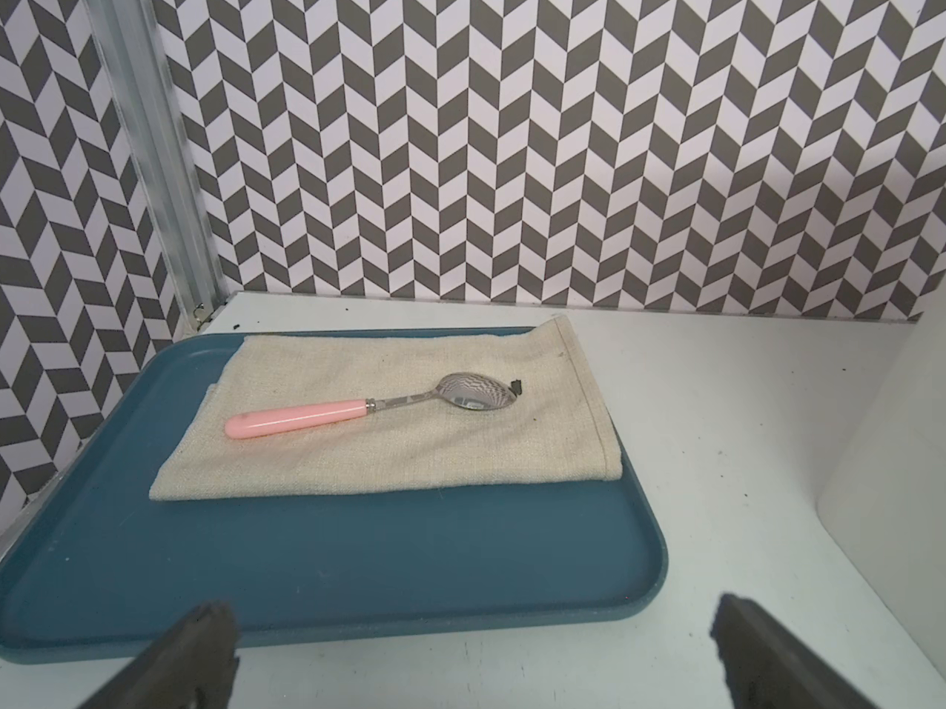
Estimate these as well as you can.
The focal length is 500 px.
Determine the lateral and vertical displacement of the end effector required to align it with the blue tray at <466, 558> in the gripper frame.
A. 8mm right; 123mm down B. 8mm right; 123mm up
A

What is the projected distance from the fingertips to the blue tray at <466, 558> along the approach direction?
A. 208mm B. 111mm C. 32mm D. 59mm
B

